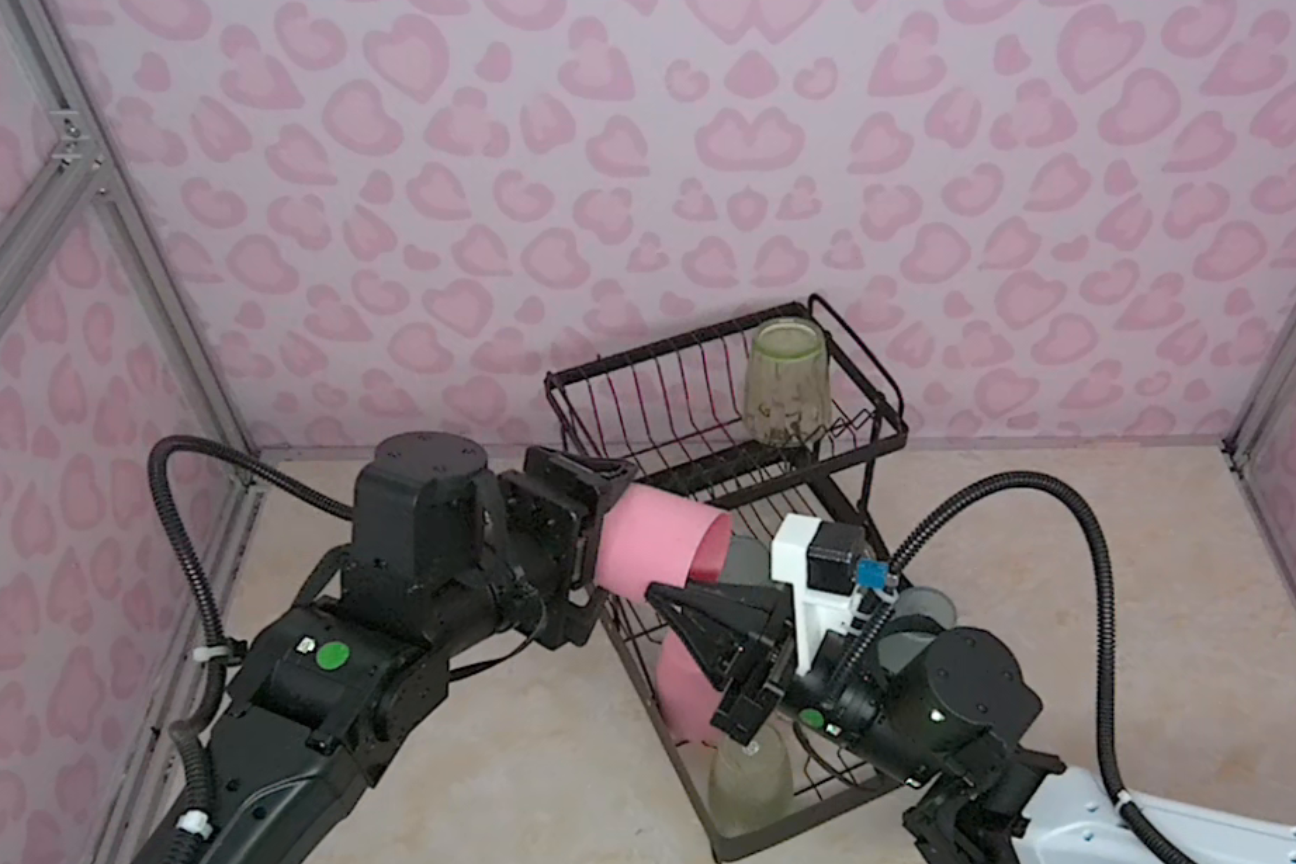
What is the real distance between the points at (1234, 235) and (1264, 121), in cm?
12.2
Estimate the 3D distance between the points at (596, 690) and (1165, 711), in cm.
54.8
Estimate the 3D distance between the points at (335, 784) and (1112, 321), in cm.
97.0
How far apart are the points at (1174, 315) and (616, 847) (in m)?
0.81
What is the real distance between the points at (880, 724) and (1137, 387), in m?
0.77
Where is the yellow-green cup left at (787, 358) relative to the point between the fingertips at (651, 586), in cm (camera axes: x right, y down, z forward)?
10.9, -18.6, 25.2
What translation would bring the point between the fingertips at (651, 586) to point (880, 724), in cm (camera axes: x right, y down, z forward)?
13.7, 8.0, -3.4
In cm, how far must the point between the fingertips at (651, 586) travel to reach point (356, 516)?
20.4
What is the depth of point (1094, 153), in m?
0.99
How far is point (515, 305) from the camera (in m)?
1.11
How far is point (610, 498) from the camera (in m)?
0.64
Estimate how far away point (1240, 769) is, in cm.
96.9
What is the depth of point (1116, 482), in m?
1.20
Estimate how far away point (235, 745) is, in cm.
47.5
